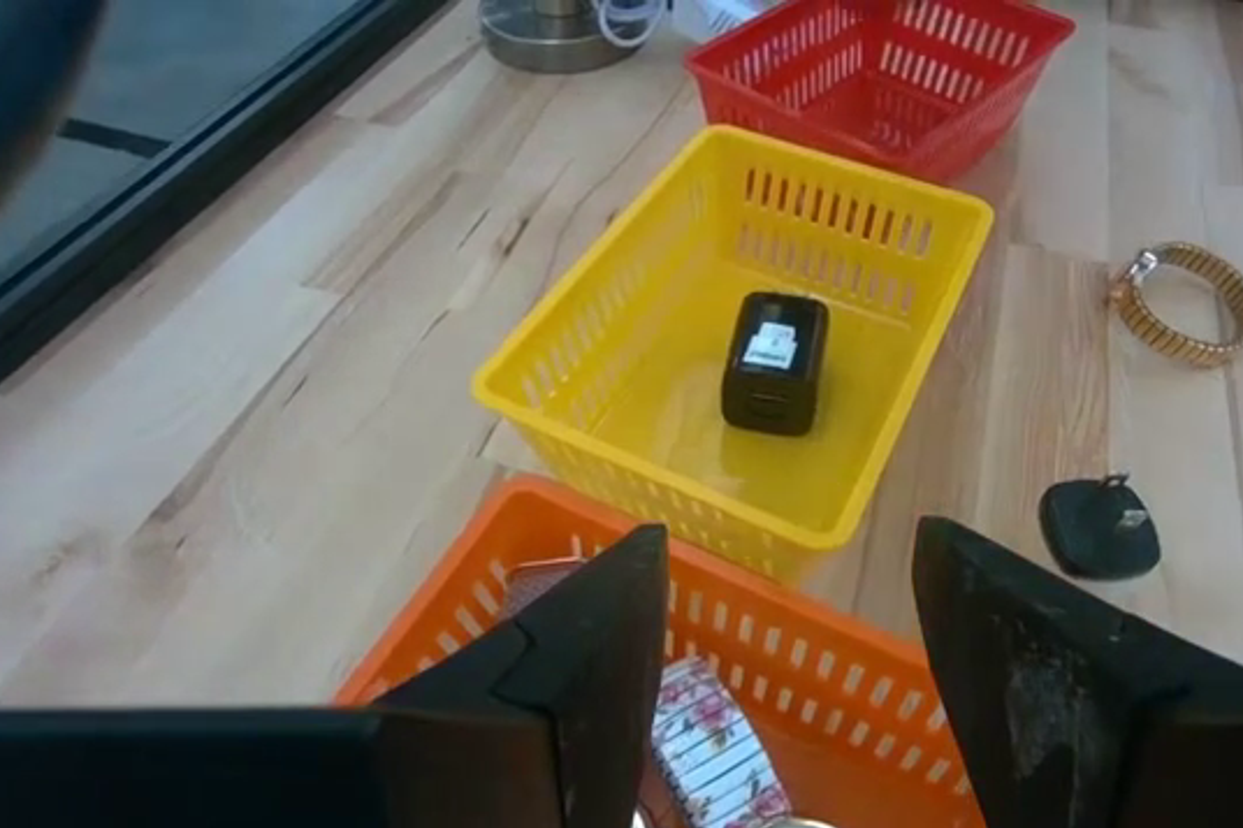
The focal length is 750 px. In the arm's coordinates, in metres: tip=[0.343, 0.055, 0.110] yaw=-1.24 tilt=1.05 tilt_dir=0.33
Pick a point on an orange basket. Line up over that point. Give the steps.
Orange basket: at (750, 650)
Where the gripper would land: (772, 779)
Error right in the image ≈ -0.006 m
Error up in the image ≈ 0.022 m
Image right, in the arm's axes = (cos(yaw), sin(yaw)) = (cos(-1.24), sin(-1.24)) = (0.325, -0.946)
Image up, in the arm's axes = (-sin(yaw), cos(yaw)) = (0.946, 0.325)
Move = error right × image right + error up × image up = -0.006 × (0.325, -0.946) + 0.022 × (0.946, 0.325) = (0.019, 0.013) m
Goal = tip + move = (0.343, 0.055) + (0.019, 0.013) = (0.362, 0.068) m
Length of the move = √(0.019² + 0.013²) = 0.023 m
Lined up before moving (within 0.02 m)? 0.023 ≥ 0.02, so no
